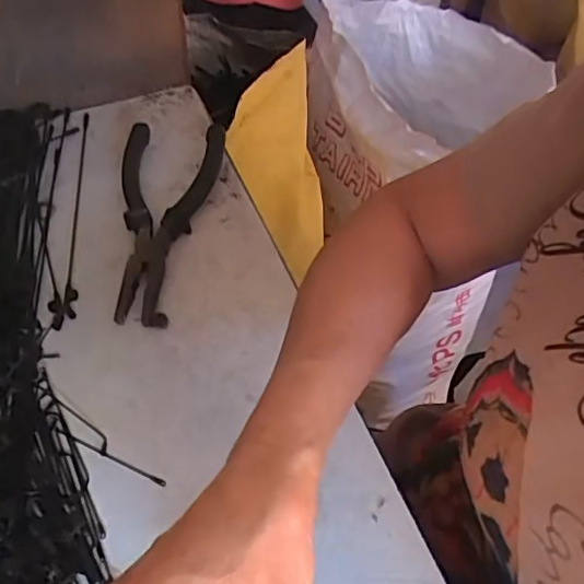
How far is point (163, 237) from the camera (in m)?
0.430
